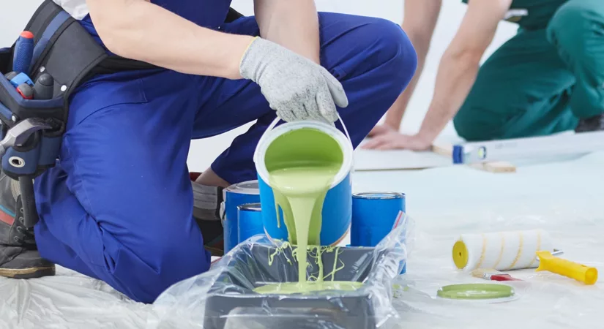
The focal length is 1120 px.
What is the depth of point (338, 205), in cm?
194.0
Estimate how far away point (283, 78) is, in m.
1.889
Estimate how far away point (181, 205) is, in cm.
205.2
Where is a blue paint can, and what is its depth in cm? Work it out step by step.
Position in the image: (302, 150)
Opposite edges: (289, 123), (329, 244)
Span in pixels = sqrt((329 - 289)**2 + (244 - 123)**2) = 127 px
Actual span ~ 22.2 cm
Distance = focal length * actual span / span in pixels = 1120 * 22.2 / 127 = 195.8 cm
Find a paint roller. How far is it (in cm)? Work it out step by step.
Position in the image: (515, 254)
Opposite edges: (454, 244), (596, 270)
Span in pixels = sqrt((596 - 454)**2 + (270 - 244)**2) = 144 px
Actual span ~ 28.2 cm
Distance = focal length * actual span / span in pixels = 1120 * 28.2 / 144 = 219.3 cm
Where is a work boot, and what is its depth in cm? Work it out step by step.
Position in the image: (209, 215)
Opposite edges: (199, 172), (217, 256)
Span in pixels = sqrt((217 - 199)**2 + (256 - 172)**2) = 86 px
Actual span ~ 17.9 cm
Distance = focal length * actual span / span in pixels = 1120 * 17.9 / 86 = 233.1 cm
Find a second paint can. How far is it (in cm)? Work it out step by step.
Position in the image: (375, 217)
Opposite edges: (359, 246), (388, 192)
Span in pixels = sqrt((388 - 359)**2 + (246 - 192)**2) = 61 px
Actual span ~ 11.2 cm
Distance = focal length * actual span / span in pixels = 1120 * 11.2 / 61 = 205.6 cm
